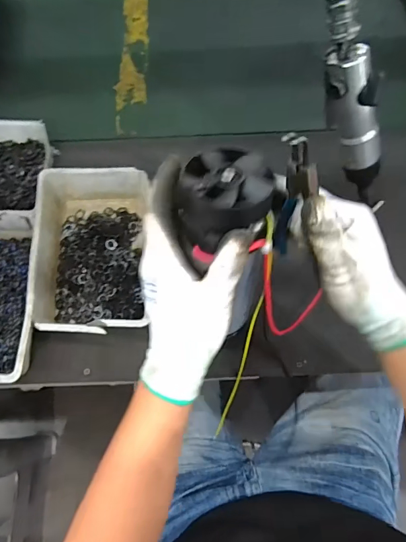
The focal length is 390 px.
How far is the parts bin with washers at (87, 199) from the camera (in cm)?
49.0
